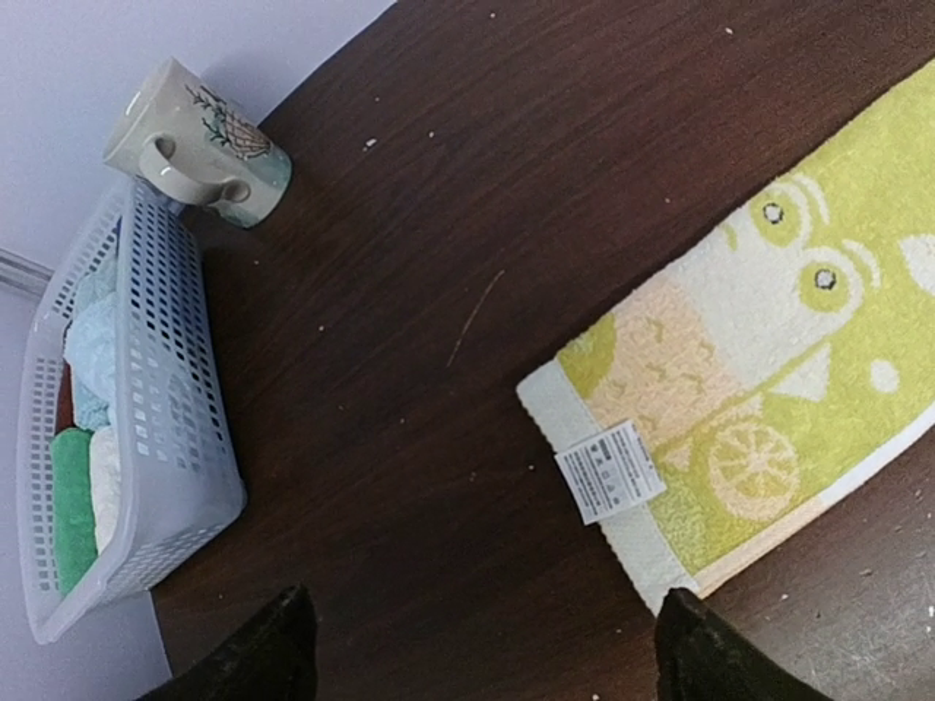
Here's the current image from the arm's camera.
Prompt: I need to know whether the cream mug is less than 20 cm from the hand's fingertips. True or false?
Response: false

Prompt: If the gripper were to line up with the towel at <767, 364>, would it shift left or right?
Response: right

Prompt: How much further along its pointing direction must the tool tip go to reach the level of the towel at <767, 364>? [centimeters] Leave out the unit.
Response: 9.2

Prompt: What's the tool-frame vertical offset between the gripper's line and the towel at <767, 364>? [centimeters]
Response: up by 1.7

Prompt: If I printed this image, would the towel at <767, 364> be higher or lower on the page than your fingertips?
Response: higher

